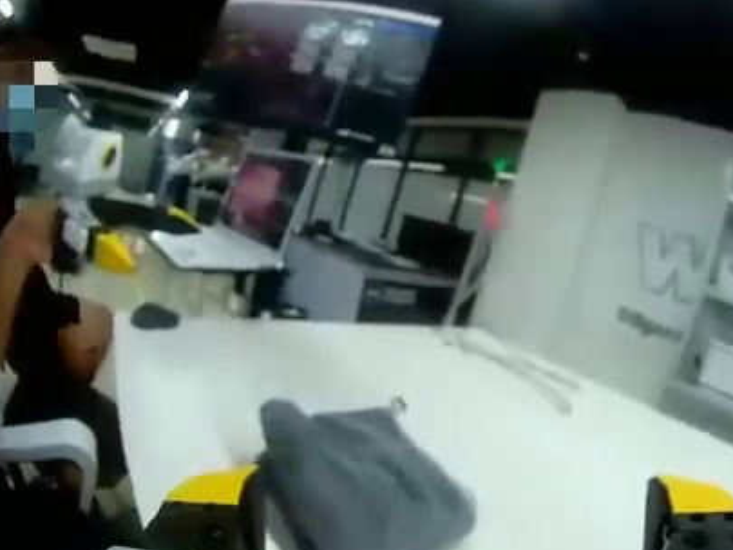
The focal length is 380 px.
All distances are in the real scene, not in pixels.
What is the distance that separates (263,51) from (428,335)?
0.911 metres

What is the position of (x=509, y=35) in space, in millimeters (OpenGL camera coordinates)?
(1046, 1999, -2556)

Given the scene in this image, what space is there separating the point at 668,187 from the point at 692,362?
1318 millimetres

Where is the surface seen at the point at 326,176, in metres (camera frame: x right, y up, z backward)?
(-0.677, 1.586, -6.095)

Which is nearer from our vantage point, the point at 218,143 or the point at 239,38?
the point at 239,38

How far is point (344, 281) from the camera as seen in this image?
8.521ft

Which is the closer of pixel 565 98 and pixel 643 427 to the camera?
pixel 643 427

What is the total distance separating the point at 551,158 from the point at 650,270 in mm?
1179

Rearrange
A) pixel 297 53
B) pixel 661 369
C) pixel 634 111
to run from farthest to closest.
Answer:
pixel 634 111 → pixel 661 369 → pixel 297 53

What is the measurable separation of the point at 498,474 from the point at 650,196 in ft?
9.089

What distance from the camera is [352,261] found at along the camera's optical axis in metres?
2.619

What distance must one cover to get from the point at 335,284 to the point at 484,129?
268.6 centimetres

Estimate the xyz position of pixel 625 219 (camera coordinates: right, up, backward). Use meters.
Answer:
(1.904, 0.457, -2.399)

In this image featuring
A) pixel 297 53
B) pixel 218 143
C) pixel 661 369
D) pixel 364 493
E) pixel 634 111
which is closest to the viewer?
pixel 364 493

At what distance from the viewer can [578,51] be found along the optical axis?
2258 mm

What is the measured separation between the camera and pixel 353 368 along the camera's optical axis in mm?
728

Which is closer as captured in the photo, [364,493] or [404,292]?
[364,493]

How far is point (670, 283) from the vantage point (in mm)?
2073

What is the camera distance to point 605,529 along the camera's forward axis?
336mm

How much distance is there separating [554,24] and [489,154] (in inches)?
73.70

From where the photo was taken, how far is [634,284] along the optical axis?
2.287m

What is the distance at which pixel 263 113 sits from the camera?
85.4 centimetres

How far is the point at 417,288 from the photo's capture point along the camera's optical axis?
2.898 meters
